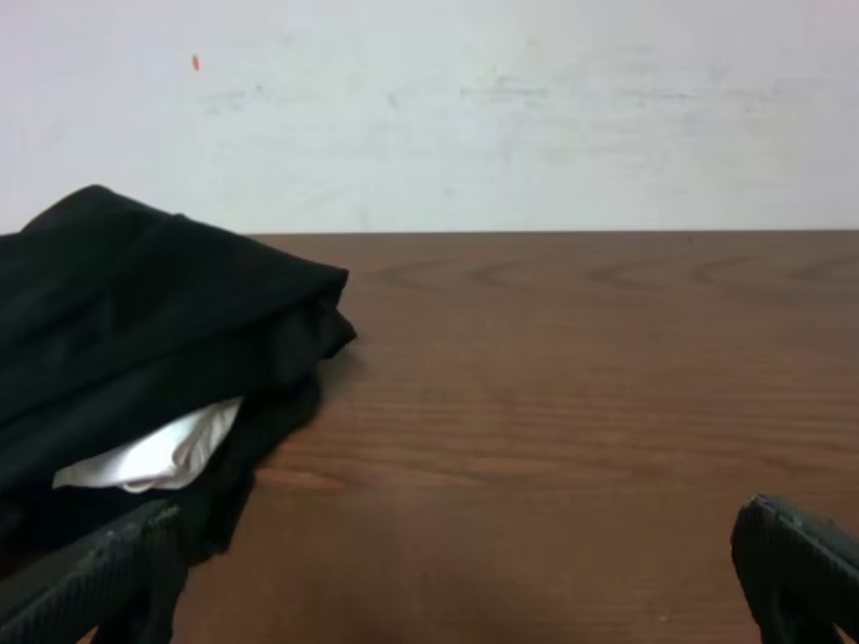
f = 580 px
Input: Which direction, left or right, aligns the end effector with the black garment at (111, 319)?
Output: Left
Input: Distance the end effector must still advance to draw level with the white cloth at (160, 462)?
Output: ~4.8 inches
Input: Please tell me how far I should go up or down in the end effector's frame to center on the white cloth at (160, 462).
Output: Down 3.4 inches
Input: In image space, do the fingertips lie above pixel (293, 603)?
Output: Yes
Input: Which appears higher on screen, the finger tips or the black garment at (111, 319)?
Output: The black garment at (111, 319)
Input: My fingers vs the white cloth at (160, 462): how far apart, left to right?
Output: Left 5.0 inches
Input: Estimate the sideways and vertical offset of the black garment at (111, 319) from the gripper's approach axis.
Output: Left 6.7 inches, down 1.9 inches
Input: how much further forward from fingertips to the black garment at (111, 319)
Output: ~7.1 inches
